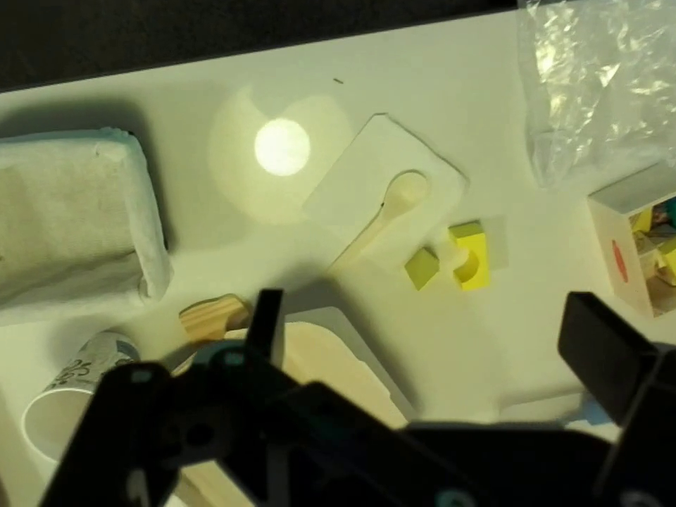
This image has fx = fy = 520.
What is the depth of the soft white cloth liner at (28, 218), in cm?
41.5
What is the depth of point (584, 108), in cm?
48.4
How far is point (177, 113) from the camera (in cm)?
45.6
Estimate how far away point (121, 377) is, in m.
0.11
